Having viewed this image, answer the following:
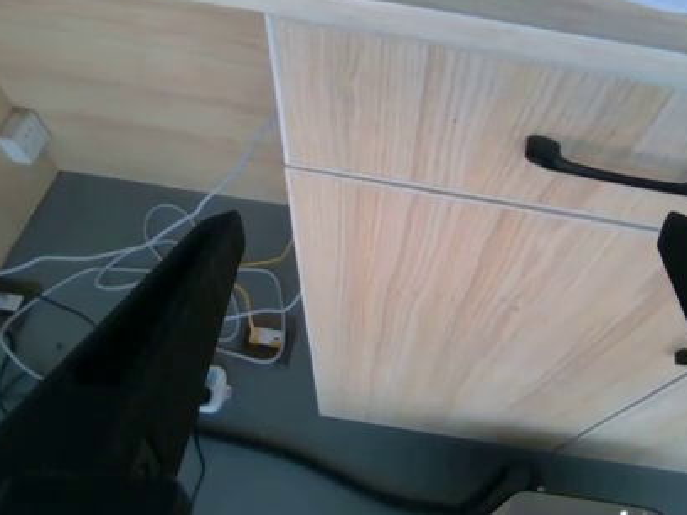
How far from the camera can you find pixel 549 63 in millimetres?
290

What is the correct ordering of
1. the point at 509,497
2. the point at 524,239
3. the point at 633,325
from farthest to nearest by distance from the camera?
1. the point at 509,497
2. the point at 633,325
3. the point at 524,239

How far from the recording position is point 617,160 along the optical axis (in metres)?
0.340

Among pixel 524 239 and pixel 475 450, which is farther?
pixel 475 450

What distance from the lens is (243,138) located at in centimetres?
108.5

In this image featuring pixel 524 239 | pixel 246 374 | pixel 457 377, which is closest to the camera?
pixel 524 239

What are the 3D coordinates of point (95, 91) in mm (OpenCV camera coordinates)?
(-435, -296, 1065)

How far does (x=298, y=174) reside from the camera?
41.8cm

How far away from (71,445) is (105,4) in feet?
3.190

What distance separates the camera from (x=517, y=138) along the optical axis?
34.2 centimetres

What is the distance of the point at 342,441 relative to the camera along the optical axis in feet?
3.401

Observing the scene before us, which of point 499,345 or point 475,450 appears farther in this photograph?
point 475,450

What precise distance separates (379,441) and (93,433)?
1013 mm

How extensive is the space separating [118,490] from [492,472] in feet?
3.440

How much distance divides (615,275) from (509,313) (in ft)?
0.400

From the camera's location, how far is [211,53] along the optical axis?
36.57 inches

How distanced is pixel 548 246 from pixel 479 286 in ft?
0.303

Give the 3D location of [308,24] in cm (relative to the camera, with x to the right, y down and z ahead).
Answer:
(-1.7, -12.3, 30.2)

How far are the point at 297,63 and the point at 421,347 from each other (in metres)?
0.420

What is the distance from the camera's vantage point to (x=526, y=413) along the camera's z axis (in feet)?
2.713

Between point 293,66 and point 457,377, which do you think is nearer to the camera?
point 293,66

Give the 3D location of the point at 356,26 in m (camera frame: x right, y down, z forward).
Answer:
(0.007, -0.121, 0.294)

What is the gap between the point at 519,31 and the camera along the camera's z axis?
0.910 feet
